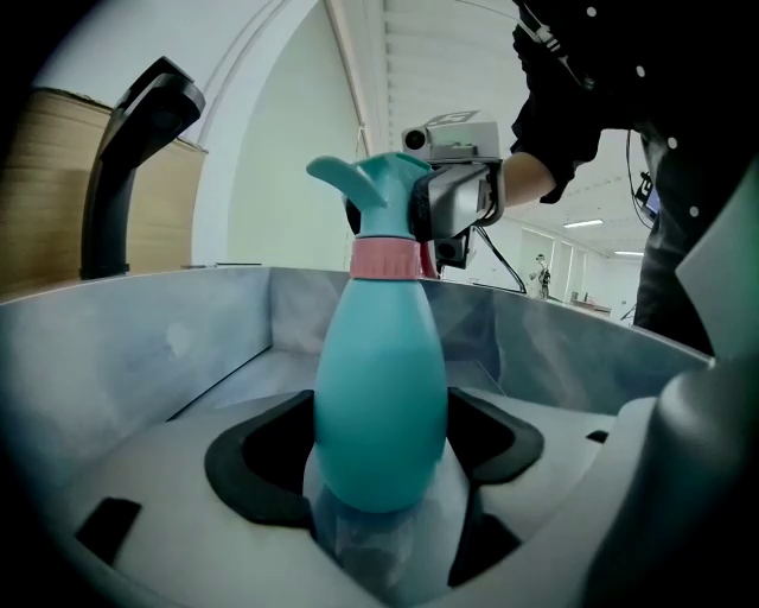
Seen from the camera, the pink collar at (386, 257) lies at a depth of 8.3 cm.
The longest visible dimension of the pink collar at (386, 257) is 3.5 cm.
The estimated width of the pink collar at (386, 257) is 2.1 cm.
